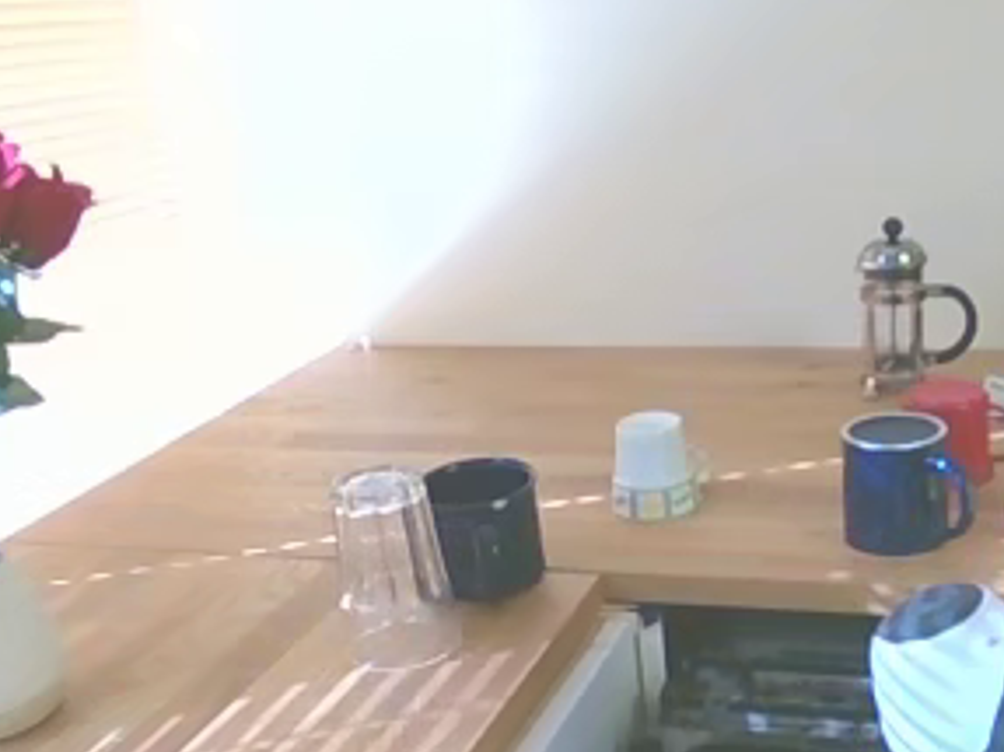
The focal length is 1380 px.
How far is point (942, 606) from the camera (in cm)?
81.3
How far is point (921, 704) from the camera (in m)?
0.804
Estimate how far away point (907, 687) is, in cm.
80.3
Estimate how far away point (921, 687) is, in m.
0.799
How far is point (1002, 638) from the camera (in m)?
0.794
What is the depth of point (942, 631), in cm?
79.3
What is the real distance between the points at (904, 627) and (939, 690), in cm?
4.2
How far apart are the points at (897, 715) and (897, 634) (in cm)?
4.9
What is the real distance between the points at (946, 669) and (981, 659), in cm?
2.2
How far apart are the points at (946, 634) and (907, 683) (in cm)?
3.7
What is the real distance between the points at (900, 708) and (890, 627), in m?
0.048
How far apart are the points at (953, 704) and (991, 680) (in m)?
0.027
